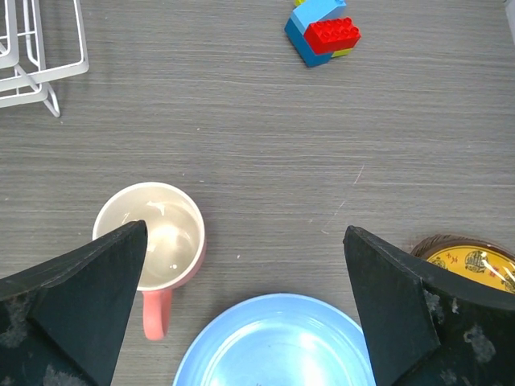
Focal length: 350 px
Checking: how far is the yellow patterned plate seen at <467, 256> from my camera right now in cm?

36.3 cm

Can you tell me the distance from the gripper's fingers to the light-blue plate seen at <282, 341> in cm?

22.1 cm

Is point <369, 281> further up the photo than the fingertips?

no

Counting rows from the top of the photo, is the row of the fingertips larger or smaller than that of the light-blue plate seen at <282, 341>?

smaller

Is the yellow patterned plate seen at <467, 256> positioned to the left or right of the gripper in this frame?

right

